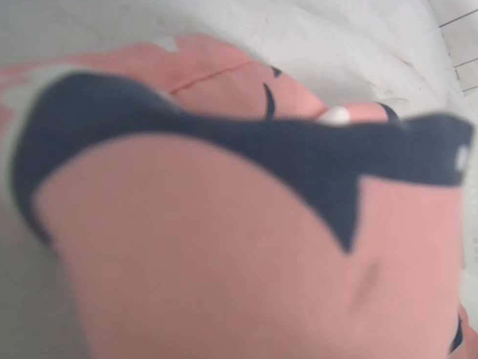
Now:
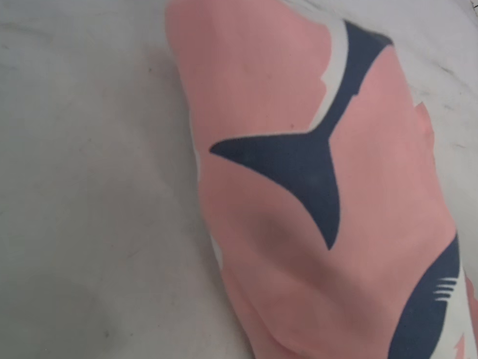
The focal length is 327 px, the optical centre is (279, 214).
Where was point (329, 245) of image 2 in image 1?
moved
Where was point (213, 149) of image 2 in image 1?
moved
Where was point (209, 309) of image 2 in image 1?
out of view
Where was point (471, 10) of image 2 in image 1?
out of view
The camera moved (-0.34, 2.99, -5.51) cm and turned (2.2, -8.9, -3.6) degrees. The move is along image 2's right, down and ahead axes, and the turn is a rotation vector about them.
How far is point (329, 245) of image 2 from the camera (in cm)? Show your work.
Match in image 1: it moved, so can't triangulate
Depth by eye ≈ 11.3 cm
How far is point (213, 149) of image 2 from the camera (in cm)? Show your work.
Match in image 1: it moved, so can't triangulate
Depth by eye ≈ 10.9 cm
